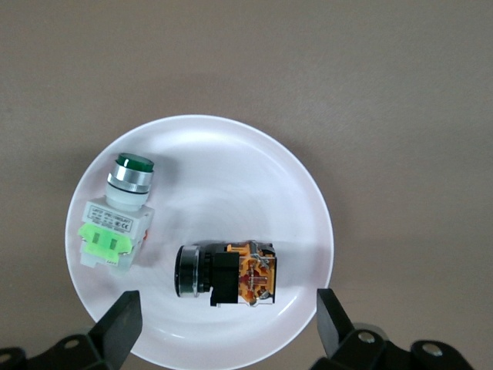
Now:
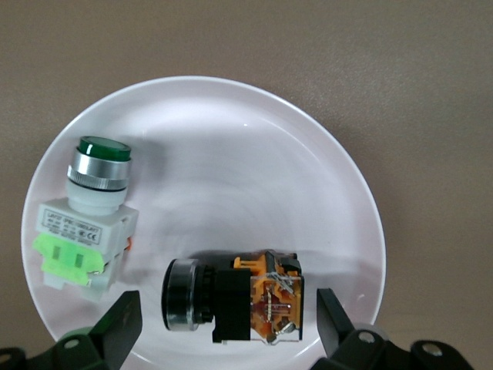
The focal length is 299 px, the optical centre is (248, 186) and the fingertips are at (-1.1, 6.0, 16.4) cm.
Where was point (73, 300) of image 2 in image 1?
[102, 276]
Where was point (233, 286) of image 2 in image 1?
[227, 263]
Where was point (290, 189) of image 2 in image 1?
[268, 195]
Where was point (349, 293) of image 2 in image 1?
[309, 269]
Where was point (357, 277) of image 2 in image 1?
[315, 259]
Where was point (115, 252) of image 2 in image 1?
[139, 239]
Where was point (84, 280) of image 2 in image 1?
[115, 259]
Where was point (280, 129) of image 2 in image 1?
[262, 153]
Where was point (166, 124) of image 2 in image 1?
[180, 146]
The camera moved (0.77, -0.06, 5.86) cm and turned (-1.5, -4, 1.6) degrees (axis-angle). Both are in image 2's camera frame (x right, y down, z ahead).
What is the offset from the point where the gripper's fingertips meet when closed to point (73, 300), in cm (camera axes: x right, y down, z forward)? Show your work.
Same point in image 1: (102, 276)
Lens distortion: small
Without the rotation = (102, 276) rotated by (1.5, 4, -1.6) degrees = (130, 269)
Disparity in x = 130 - 73 = 57 px
Pixels from centre = 130 - 248 = -118 px
Depth = (focal length * move right - pixels from centre * move ahead) / disparity = (299 * 0.77 - (-118) * 5.86) / 57 = (230.23 - (-691.48)) / 57 = 921.71 / 57 = 16.2 cm
Right of the camera: about -9.6 cm
Down from the camera: about 6.3 cm
From the fingertips = (right, down, depth) - fingertips = (-9.6, 6.3, 16.2) - (-1.1, 6.0, 16.4) = (-8.5, 0.3, -0.2) cm
If I closed now, would that point be between the fingertips? no
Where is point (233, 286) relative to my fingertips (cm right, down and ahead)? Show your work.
Same point in image 1: (227, 263)
Lens distortion: small
Without the rotation = (227, 263) rotated by (1.5, 4, -1.6) degrees = (250, 255)
Disparity in y = 255 - 286 = -31 px
Pixels from centre = 255 - 186 = 69 px
Depth = (focal length * move down - pixels from centre * move ahead) / disparity = (299 * (-0.06) - 69 * 5.86) / (-31) = (-17.94 - 404.34) / (-31) = -422.28 / (-31) = 13.6 cm
Right of the camera = (x - centre x) * depth / focal length = (233 - 248) * 13.6 / 299 = -0.7 cm
Down from the camera = (y - centre y) * depth / focal length = (286 - 186) * 13.6 / 299 = 4.5 cm
From the fingertips = (right, down, depth) - fingertips = (-0.7, 4.5, 13.6) - (-1.1, 6.0, 16.4) = (0.4, -1.5, -2.8) cm
If I closed now, would that point be between the fingertips? maybe
